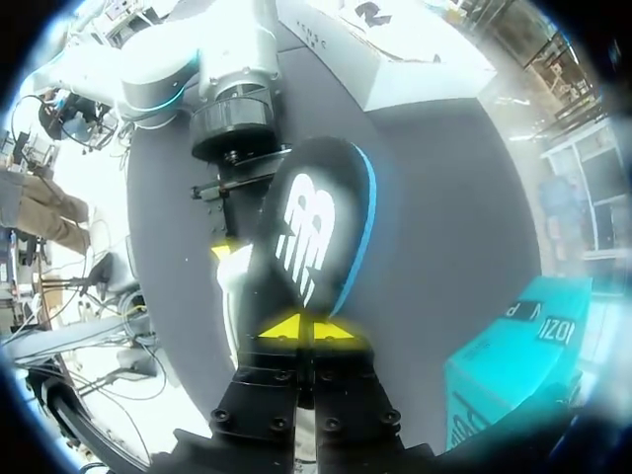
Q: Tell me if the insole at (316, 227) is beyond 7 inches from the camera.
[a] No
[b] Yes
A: [a]
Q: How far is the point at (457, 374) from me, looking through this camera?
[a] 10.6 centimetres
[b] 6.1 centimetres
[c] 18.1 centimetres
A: [c]
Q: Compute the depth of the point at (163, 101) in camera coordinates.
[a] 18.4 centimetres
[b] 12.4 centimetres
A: [a]
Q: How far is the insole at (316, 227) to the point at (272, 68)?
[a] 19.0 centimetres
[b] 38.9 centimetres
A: [a]
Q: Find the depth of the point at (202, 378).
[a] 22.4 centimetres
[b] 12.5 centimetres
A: [a]
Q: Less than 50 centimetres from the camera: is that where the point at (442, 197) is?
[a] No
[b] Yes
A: [b]
